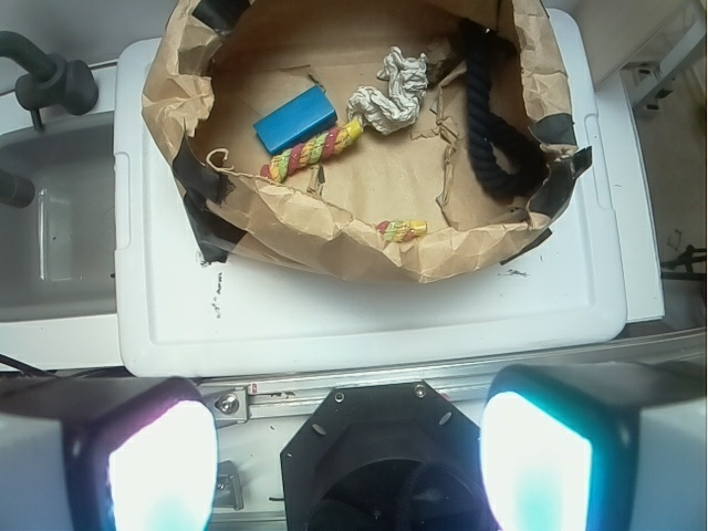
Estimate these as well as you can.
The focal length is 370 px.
What width must the gripper clear to close on the blue block?
=> About 34 millimetres
Actual length of the blue block, please.
=> About 59 millimetres
What distance separates the blue block from the camera?
=> About 281 millimetres
